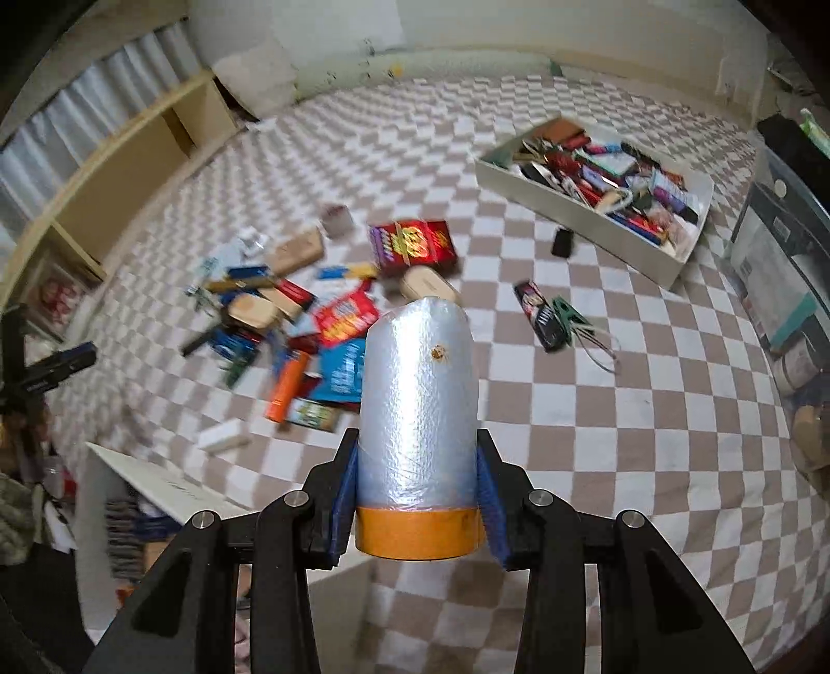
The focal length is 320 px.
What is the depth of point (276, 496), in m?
0.258
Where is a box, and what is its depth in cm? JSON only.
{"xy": [629, 247], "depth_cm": 29.2}
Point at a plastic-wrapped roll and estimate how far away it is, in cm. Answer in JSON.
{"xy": [419, 422], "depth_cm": 9.4}
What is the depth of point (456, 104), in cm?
59.5
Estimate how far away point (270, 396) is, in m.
0.316
